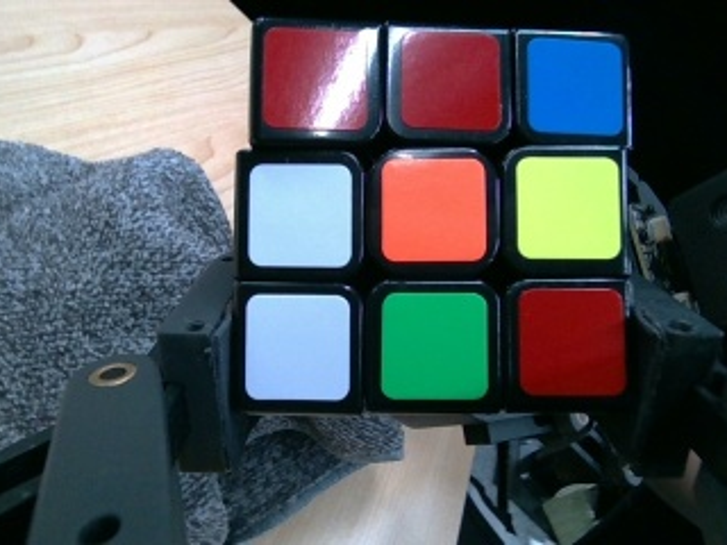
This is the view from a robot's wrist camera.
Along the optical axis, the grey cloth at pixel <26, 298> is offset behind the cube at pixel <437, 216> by 0.081 m.
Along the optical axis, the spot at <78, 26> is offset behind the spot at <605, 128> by 0.226 m.
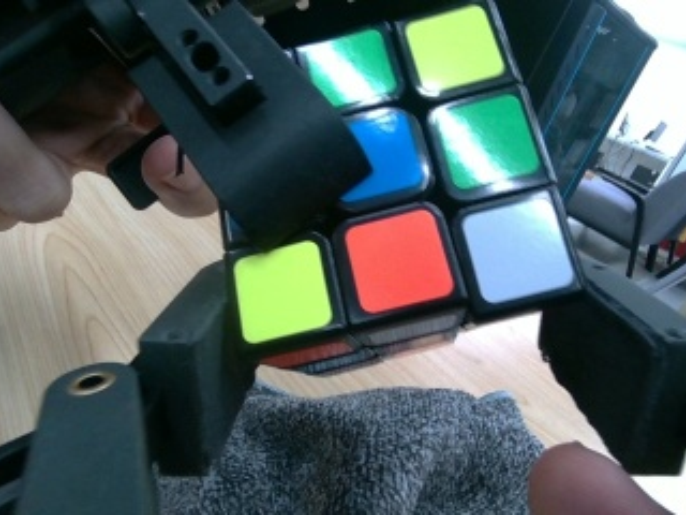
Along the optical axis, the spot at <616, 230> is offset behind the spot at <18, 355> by 2.522 m.
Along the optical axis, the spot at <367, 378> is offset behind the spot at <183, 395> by 0.210 m.
